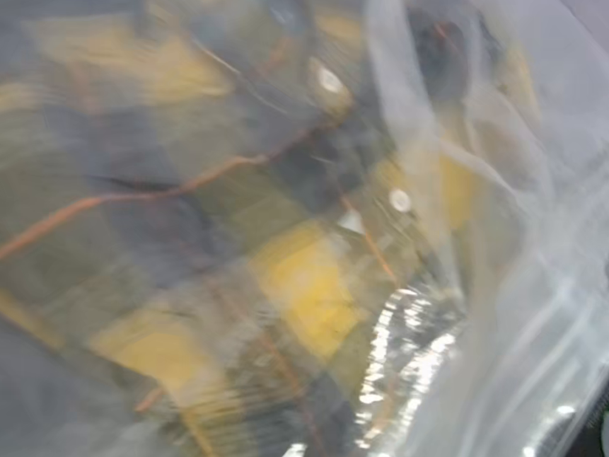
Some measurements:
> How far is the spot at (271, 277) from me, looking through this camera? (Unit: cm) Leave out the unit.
25.3
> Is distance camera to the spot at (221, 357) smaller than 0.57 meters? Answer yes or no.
Yes
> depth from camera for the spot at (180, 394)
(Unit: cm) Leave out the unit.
21.6
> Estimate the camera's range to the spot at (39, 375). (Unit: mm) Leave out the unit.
195
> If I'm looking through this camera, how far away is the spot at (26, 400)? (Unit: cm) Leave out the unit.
19.0
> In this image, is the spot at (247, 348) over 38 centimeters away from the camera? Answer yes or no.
No
